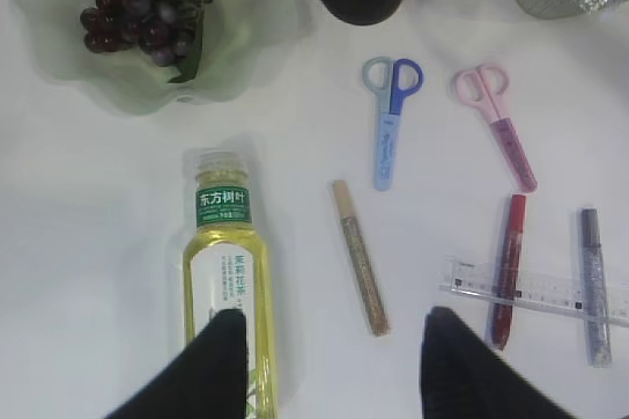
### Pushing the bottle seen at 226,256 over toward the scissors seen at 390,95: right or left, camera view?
right

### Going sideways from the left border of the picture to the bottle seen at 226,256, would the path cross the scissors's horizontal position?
no

